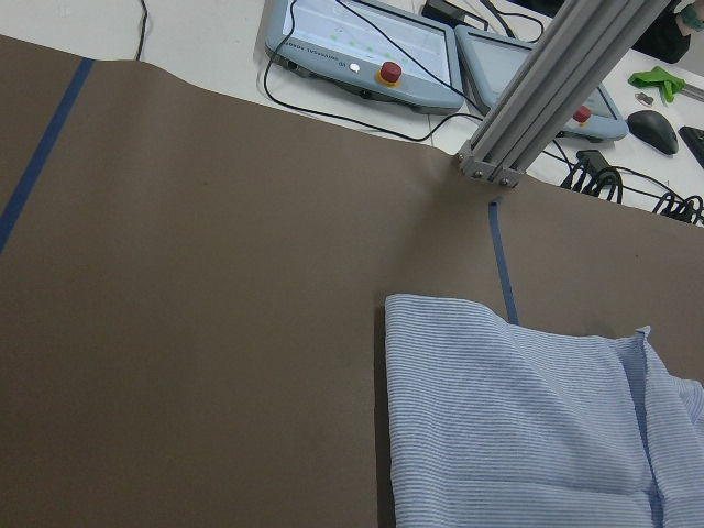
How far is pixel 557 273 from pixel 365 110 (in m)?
0.362

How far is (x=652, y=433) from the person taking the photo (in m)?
0.412

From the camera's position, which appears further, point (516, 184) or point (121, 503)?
point (516, 184)

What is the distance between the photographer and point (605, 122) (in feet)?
2.849

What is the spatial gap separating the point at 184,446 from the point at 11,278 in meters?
0.155

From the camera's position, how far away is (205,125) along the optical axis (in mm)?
455

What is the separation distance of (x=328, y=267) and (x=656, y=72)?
1072 millimetres

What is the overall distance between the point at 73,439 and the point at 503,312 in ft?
1.114

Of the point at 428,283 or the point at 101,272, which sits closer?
the point at 101,272

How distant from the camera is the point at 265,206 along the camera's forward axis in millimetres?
429

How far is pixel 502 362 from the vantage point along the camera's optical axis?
1.308ft

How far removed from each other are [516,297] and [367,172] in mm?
182

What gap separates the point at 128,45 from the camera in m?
0.633

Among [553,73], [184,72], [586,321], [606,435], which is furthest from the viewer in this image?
[184,72]

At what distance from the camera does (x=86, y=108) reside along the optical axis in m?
0.422

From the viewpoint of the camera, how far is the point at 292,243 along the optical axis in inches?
16.41

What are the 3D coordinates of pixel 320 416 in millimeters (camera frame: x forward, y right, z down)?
(345, -21, 101)

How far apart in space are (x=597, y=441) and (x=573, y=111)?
0.944ft

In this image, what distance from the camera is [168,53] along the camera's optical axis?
650 mm

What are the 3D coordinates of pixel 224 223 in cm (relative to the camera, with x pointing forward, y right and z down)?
(40.5, -10.1, -3.4)

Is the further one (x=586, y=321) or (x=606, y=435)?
(x=586, y=321)

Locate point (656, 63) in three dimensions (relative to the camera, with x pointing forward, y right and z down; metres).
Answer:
(1.205, 0.718, -0.483)

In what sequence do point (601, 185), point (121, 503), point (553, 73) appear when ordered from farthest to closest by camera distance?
point (601, 185), point (553, 73), point (121, 503)
